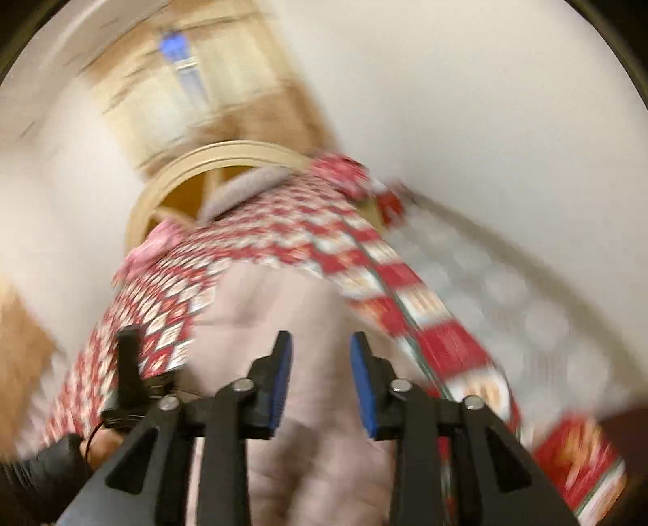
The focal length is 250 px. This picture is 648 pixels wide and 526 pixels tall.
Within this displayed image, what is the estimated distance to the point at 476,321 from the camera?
867 millimetres

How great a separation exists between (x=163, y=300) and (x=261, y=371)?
85.1 cm

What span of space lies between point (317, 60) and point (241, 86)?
0.58m

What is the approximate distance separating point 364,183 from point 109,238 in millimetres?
2193

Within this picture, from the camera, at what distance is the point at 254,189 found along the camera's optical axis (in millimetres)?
1384

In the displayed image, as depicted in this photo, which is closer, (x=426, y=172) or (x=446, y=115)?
(x=446, y=115)

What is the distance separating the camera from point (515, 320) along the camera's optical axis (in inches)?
30.06

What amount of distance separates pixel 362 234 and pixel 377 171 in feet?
4.81

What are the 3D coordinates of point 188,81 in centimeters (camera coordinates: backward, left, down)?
(-119.3, 92.3, -137.3)

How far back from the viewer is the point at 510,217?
33.56 inches

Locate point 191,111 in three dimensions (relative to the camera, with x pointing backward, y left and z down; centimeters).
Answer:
(-133.7, 90.7, -116.0)

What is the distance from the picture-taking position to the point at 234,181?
1.41m

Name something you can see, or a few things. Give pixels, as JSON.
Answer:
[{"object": "jacket", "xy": [284, 324]}]

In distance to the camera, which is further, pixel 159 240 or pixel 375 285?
pixel 159 240

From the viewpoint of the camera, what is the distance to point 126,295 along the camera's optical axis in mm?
1098

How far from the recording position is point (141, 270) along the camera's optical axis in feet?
4.41

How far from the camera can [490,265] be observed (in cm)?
105.7

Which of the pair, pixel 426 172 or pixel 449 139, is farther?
pixel 426 172
